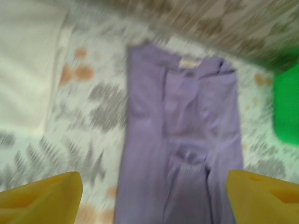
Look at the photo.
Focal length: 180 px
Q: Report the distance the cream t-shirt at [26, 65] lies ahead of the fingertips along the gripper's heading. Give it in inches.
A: 8.0 in
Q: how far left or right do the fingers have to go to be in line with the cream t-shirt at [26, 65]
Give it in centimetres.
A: left 19.0 cm
